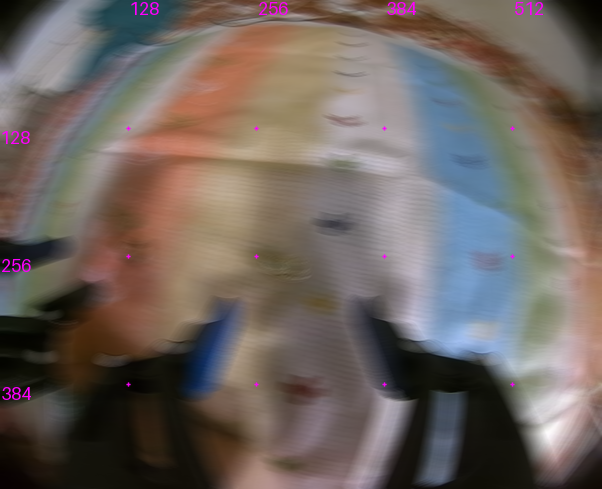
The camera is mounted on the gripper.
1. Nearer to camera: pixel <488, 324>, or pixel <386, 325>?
Pixel <386, 325> is nearer.
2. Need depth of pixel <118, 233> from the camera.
Depth: 164 millimeters.
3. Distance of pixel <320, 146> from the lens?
Close to 186 millimeters.
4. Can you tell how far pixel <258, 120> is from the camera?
Looks like 202 millimeters.
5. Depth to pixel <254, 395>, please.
Estimated at 126 millimeters.
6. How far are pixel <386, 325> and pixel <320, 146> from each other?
~155 millimeters
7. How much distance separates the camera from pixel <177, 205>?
It's about 174 millimeters away.
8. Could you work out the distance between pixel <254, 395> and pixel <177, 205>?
Close to 159 millimeters.
